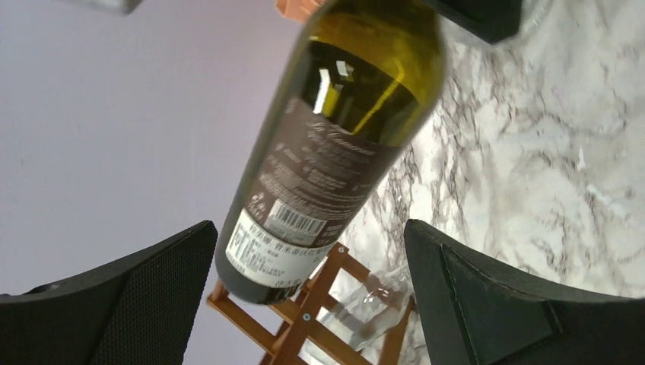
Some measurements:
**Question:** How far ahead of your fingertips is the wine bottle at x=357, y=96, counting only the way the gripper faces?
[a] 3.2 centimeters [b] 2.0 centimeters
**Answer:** a

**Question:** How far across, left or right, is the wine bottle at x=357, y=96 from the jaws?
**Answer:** Right by 2.0 centimeters

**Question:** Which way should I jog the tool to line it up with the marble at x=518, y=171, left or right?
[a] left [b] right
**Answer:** b

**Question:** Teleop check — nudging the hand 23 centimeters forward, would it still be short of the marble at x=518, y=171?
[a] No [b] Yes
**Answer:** a

